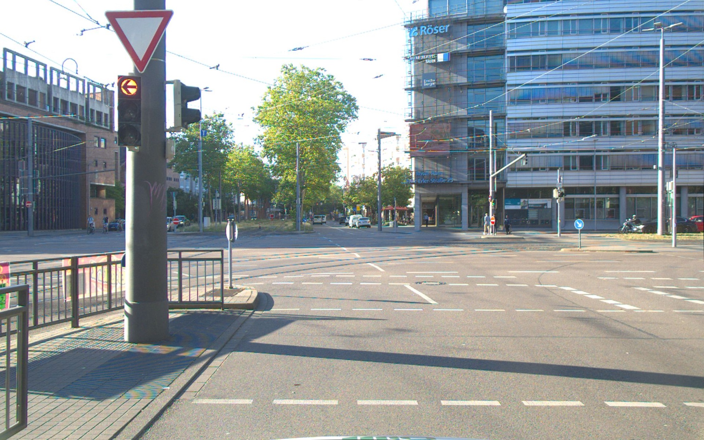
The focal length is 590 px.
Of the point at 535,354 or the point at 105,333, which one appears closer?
the point at 535,354

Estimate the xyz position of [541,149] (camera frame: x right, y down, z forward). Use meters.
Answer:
(18.54, -6.48, 59.92)

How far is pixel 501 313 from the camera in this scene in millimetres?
9835

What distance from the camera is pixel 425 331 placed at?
8.14 metres

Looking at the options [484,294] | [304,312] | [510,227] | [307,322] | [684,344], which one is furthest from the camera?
[510,227]

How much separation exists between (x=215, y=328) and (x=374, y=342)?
2.33m

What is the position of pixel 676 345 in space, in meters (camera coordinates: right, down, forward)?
(3.97, 1.53, 7.37)

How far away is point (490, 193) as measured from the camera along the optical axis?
192 ft

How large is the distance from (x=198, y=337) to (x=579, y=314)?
19.9ft

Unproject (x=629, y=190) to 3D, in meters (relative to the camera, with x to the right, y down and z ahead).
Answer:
(27.63, -2.49, 60.28)

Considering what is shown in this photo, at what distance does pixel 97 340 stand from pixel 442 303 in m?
5.96

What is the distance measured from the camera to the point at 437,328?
8.30 meters

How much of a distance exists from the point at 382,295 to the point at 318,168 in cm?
6475

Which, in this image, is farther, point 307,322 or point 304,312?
point 304,312

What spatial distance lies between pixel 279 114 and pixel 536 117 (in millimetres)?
28565

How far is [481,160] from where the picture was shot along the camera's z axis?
62.6 m

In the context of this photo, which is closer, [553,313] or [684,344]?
[684,344]

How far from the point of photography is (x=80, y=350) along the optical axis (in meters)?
6.90

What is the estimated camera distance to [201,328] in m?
8.23

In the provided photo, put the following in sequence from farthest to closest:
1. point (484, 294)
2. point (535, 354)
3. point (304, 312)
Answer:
point (484, 294) → point (304, 312) → point (535, 354)

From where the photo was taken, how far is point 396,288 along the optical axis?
13.1 m

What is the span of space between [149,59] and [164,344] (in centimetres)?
330

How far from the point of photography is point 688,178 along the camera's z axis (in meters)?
58.6
